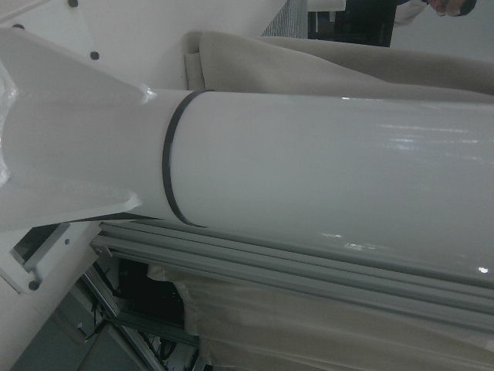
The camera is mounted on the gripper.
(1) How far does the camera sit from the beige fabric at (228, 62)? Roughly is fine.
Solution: 611mm
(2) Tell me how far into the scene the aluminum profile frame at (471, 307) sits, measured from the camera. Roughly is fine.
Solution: 346mm
